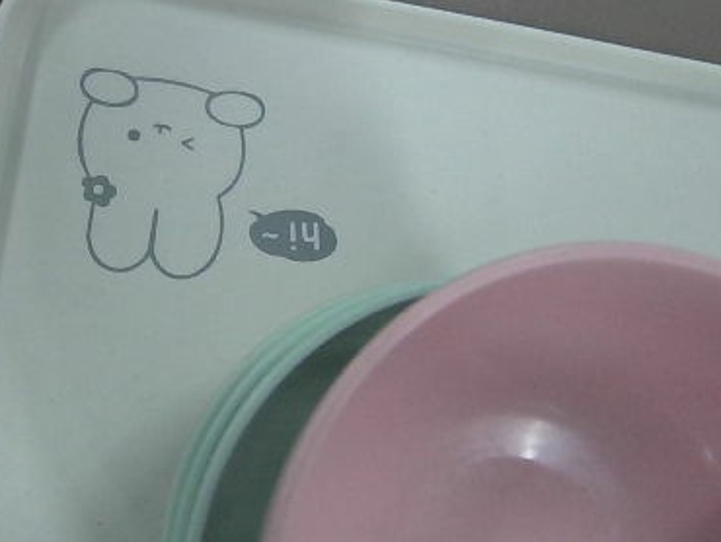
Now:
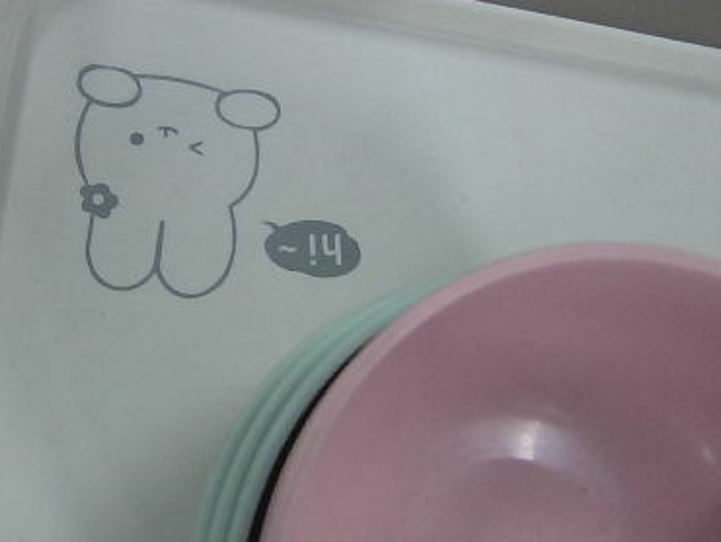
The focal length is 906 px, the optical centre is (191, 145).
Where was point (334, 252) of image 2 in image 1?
[312, 239]
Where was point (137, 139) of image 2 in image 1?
[134, 135]
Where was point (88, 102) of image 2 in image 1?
[90, 101]
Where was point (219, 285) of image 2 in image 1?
[207, 268]
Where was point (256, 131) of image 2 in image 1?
[242, 129]
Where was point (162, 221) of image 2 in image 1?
[156, 209]
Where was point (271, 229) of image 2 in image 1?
[256, 217]
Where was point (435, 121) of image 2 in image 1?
[407, 121]
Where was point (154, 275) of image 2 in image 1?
[148, 258]
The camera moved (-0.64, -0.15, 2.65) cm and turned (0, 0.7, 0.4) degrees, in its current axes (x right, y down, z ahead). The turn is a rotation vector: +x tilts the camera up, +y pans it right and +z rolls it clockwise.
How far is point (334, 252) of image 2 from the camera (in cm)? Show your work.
In image 1: (312, 239)
Lens distortion: small
With the camera's turn undone = (312, 239) rotated by (0, -0.7, -0.4) degrees = (301, 238)
Disparity in x = 301 - 334 = -33 px
Pixels from centre = 301 - 191 = 110 px
Depth = (focal length * move right - pixels from centre * move ahead) / disparity = (906 * (-0.64) - 110 * 2.65) / (-33) = (-579.84 - 291.5) / (-33) = -871.34 / (-33) = 26.4 cm
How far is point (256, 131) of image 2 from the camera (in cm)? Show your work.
In image 1: (242, 129)
Lens distortion: small
With the camera's turn undone = (242, 129) rotated by (0, -0.7, -0.4) degrees = (231, 129)
Disparity in x = 231 - 256 = -25 px
Pixels from centre = 231 - 191 = 40 px
Depth = (focal length * move right - pixels from centre * move ahead) / disparity = (906 * (-0.64) - 40 * 2.65) / (-25) = (-579.84 - 106) / (-25) = -685.84 / (-25) = 27.4 cm
